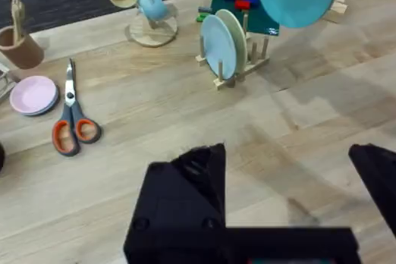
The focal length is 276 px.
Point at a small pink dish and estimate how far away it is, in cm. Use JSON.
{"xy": [35, 93], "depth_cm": 51.3}
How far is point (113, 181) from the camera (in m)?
0.459
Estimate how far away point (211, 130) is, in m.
0.503
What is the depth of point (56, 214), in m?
0.435
